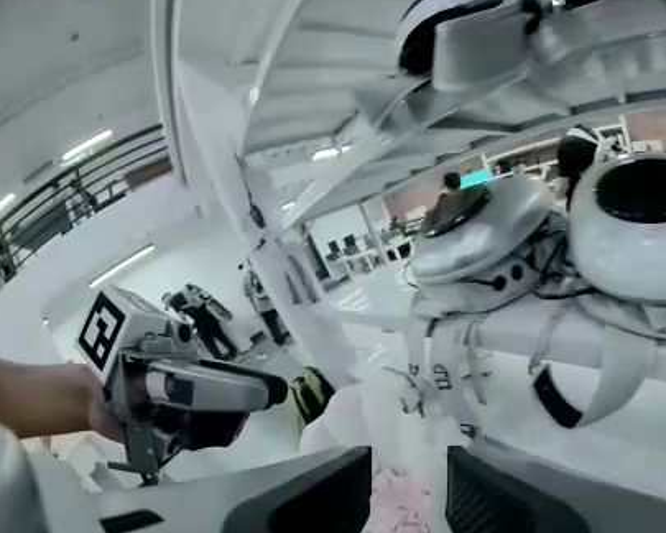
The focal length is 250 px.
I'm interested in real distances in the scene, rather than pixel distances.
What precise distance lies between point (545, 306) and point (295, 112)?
1.166m

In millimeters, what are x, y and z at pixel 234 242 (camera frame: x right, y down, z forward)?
(-1686, -434, 4498)

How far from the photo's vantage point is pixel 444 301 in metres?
0.464

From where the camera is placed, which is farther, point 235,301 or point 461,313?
point 235,301

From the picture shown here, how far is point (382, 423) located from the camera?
26.11 inches

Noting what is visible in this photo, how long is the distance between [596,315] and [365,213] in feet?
4.553

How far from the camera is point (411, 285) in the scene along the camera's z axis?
853 millimetres

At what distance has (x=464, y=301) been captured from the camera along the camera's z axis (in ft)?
1.425

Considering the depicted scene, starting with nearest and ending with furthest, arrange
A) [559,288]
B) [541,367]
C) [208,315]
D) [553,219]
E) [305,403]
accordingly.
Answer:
[541,367]
[559,288]
[553,219]
[305,403]
[208,315]

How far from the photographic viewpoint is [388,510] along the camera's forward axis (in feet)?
1.588

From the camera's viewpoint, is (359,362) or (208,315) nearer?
(359,362)

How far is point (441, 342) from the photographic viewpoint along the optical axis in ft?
1.495

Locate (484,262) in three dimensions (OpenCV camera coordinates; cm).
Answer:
(26.8, -1.8, 40.2)

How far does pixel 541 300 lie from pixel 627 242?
22.2 cm

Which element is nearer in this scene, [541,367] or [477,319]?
[541,367]

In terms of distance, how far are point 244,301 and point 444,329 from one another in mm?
4348

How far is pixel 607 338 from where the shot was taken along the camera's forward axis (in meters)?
0.201

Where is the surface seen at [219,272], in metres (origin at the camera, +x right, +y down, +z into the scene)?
(-1.903, 0.047, 4.341)

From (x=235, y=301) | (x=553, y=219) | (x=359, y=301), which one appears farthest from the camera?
(x=235, y=301)

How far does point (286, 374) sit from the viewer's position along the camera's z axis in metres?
2.733

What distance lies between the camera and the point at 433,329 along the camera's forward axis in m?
0.488

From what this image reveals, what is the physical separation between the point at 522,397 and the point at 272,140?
4.953 feet

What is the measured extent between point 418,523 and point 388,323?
1.918 feet
